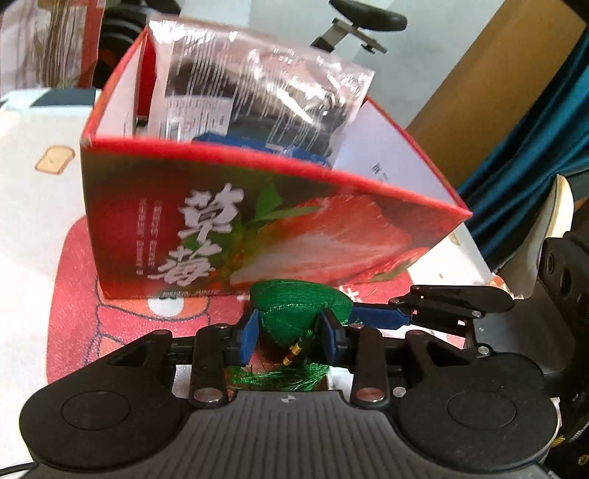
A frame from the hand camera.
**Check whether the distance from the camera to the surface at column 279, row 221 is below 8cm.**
No.

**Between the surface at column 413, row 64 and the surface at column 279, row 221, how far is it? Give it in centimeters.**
~86.8cm.

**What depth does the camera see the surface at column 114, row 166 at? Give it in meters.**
~0.086m.

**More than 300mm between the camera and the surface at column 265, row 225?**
No.

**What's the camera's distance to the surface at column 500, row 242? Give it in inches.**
~25.0in.

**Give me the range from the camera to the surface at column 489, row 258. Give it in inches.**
~26.1in.

